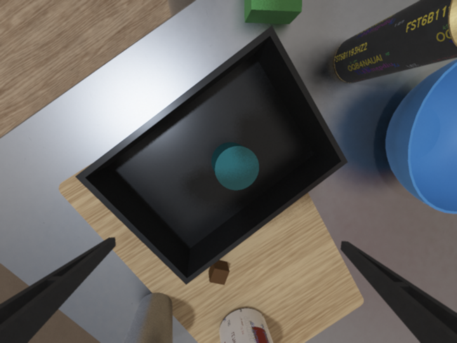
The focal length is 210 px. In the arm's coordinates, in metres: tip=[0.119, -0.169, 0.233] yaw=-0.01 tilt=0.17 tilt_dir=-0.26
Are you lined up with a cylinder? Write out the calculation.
Cylinder: pixel (235, 166)
Going straight down, the gripper lands at: (205, 165)
Gap right in the picture ≈ 0.029 m
Gap up in the picture ≈ 0.007 m
Picture right, in the arm's axes = (cos(yaw), sin(yaw)) = (cos(-0.01), sin(-0.01)) = (1.000, -0.010)
Picture up, in the arm's axes = (-sin(yaw), cos(yaw)) = (0.010, 1.000)
Move = gap right × picture right + gap up × picture up = 0.029 × (1.000, -0.010) + 0.007 × (0.010, 1.000) = (0.029, 0.007) m
Target = tip + move = (0.119, -0.169) + (0.029, 0.007) = (0.148, -0.162) m
Length of the move = √(0.029² + 0.007²) = 0.030 m
Lined up (within 0.02 m)? 0.030 ≥ 0.02, so no
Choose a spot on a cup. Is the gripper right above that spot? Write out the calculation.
Cup: pixel (152, 321)
Going straight down, the gripper lands at: (205, 165)
Gap right in the picture ≈ -0.068 m
Gap up in the picture ≈ -0.179 m
Picture right, in the arm's axes = (cos(yaw), sin(yaw)) = (cos(-0.01), sin(-0.01)) = (1.000, -0.010)
Picture up, in the arm's axes = (-sin(yaw), cos(yaw)) = (0.010, 1.000)
Move = gap right × picture right + gap up × picture up = -0.068 × (1.000, -0.010) + (-0.179) × (0.010, 1.000) = (-0.070, -0.178) m
Target = tip + move = (0.119, -0.169) + (-0.070, -0.178) = (0.049, -0.347) m
Length of the move = √((-0.070)² + (-0.178)²) = 0.191 m
Lined up (within 0.02 m)? 0.191 ≥ 0.02, so no
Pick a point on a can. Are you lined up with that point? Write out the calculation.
Can: pixel (400, 42)
Going straight down, the gripper lands at: (205, 165)
Gap right in the picture ≈ 0.164 m
Gap up in the picture ≈ 0.122 m
Picture right, in the arm's axes = (cos(yaw), sin(yaw)) = (cos(-0.01), sin(-0.01)) = (1.000, -0.010)
Picture up, in the arm's axes = (-sin(yaw), cos(yaw)) = (0.010, 1.000)
Move = gap right × picture right + gap up × picture up = 0.164 × (1.000, -0.010) + 0.122 × (0.010, 1.000) = (0.165, 0.120) m
Target = tip + move = (0.119, -0.169) + (0.165, 0.120) = (0.284, -0.049) m
Length of the move = √(0.165² + 0.120²) = 0.204 m
Lined up (within 0.02 m)? 0.204 ≥ 0.02, so no
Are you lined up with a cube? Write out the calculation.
Cube: pixel (219, 272)
Going straight down, the gripper lands at: (205, 165)
Gap right in the picture ≈ 0.015 m
Gap up in the picture ≈ -0.144 m
Picture right, in the arm's axes = (cos(yaw), sin(yaw)) = (cos(-0.01), sin(-0.01)) = (1.000, -0.010)
Picture up, in the arm's axes = (-sin(yaw), cos(yaw)) = (0.010, 1.000)
Move = gap right × picture right + gap up × picture up = 0.015 × (1.000, -0.010) + (-0.144) × (0.010, 1.000) = (0.014, -0.144) m
Target = tip + move = (0.119, -0.169) + (0.014, -0.144) = (0.133, -0.313) m
Length of the move = √(0.014² + (-0.144)²) = 0.145 m
Lined up (within 0.02 m)? 0.145 ≥ 0.02, so no
